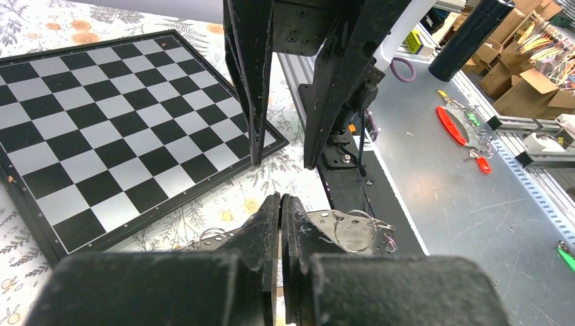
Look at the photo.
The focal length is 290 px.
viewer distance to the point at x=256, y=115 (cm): 15.6
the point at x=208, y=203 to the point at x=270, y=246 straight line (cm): 30.9
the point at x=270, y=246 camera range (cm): 8.2
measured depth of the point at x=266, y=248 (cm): 8.1
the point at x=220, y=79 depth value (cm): 49.2
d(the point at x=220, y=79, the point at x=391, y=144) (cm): 33.4
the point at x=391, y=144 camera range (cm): 55.4
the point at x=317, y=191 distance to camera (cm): 43.9
